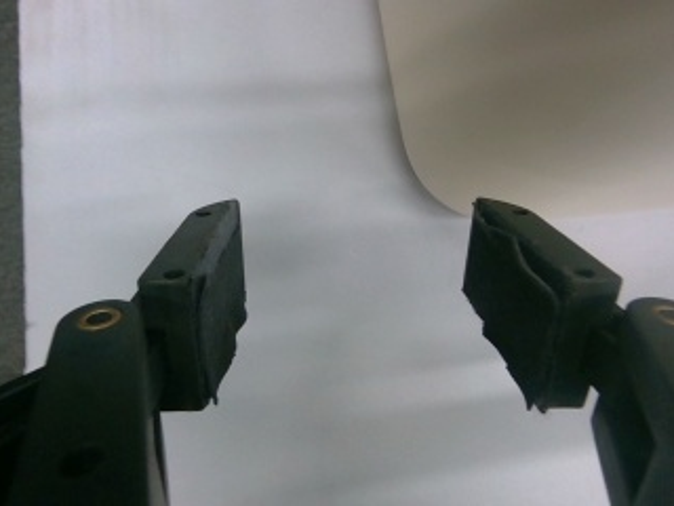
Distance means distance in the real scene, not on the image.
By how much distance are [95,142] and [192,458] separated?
11.2 cm

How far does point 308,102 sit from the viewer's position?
0.562ft

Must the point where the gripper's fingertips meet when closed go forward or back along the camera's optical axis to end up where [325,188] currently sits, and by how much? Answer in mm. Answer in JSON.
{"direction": "forward", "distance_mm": 60}

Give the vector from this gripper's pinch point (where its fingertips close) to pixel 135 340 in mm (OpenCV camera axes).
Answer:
(-31, 18, -41)

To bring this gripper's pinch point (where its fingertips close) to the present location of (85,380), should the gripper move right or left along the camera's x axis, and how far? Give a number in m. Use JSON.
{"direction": "left", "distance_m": 0.035}

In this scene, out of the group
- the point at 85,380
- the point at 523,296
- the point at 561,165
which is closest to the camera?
the point at 85,380

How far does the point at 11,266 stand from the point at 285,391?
0.785m

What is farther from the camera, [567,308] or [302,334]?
[302,334]

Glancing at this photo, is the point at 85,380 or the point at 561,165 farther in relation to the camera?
the point at 561,165

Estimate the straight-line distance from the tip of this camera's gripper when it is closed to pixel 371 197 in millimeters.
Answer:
65

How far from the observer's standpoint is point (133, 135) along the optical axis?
0.522 ft

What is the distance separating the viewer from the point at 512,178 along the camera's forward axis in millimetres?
174

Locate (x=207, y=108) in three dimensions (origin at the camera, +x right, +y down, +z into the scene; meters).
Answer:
(-0.047, -0.053, 0.165)

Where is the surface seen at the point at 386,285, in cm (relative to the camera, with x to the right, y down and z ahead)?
(1.8, 1.2, 16.6)

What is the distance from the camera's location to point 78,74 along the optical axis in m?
0.159

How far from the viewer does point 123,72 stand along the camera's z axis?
0.531 ft

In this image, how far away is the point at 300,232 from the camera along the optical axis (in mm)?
163

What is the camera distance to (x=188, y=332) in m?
0.076

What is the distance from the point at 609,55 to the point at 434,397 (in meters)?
0.155

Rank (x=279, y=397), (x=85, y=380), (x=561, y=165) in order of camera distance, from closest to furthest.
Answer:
(x=85, y=380)
(x=279, y=397)
(x=561, y=165)

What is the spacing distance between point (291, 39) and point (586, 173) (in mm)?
125

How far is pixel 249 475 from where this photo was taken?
0.148 m

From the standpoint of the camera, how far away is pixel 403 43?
0.175m

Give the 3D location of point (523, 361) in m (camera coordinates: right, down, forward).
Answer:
(0.035, 0.020, 0.086)

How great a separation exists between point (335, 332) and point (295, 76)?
9.6 cm
